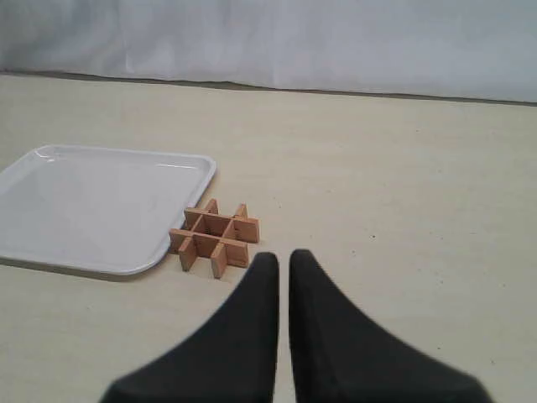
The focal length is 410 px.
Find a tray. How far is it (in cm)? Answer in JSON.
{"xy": [92, 209], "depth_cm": 43.6}
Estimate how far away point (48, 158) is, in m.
0.524
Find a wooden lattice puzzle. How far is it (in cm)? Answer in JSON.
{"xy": [213, 235], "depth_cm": 39.0}
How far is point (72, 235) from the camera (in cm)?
40.4
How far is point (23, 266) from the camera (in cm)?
37.7
